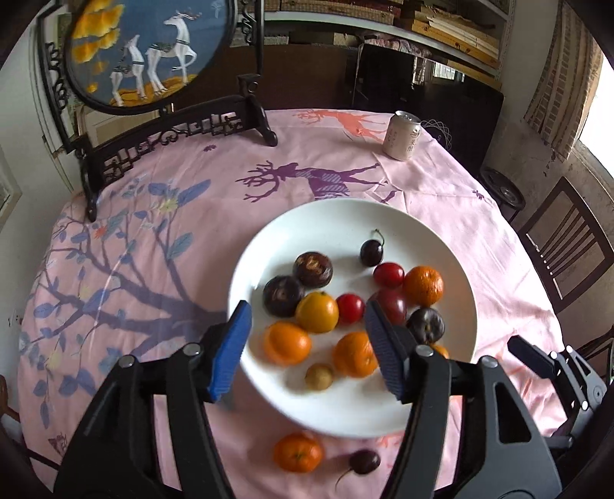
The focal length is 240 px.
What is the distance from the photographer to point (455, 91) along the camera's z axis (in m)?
1.409

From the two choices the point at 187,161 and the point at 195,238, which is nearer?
the point at 195,238

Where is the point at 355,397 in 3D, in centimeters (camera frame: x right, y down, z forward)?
(4.2, 13.6, 17.3)

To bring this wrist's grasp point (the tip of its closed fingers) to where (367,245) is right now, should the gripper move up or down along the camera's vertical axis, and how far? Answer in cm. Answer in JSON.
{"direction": "up", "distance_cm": 3.2}

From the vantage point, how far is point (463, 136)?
1.052m

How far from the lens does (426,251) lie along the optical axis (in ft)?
0.853

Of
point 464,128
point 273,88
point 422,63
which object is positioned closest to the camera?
point 273,88

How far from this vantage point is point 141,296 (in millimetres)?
218

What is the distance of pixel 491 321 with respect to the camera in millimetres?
221

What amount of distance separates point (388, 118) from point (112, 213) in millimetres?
693

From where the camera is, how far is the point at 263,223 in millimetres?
288

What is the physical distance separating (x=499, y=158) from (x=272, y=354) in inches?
65.62

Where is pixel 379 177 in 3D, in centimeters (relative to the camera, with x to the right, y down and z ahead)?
(12.1, -11.0, 37.3)

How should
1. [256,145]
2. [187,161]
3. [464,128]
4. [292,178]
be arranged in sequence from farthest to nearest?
1. [464,128]
2. [256,145]
3. [187,161]
4. [292,178]

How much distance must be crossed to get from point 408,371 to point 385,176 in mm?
361

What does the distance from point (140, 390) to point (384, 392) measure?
7.70 inches

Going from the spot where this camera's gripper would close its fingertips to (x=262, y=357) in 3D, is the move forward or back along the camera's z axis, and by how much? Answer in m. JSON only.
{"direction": "forward", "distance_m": 0.050}

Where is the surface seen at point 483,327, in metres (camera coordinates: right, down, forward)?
(0.218, 0.104, 0.217)

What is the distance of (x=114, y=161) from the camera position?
0.309m

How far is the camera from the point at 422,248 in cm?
26.3

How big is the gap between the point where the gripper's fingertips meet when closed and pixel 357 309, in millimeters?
86

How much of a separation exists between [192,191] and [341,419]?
1.126 feet

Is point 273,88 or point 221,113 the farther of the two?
point 273,88

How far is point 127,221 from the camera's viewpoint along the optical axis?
28.3 centimetres

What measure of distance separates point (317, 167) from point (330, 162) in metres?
0.031

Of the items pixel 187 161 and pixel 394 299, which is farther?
pixel 187 161

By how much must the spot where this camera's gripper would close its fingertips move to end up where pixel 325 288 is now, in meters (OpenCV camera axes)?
(0.019, 0.011, 0.109)
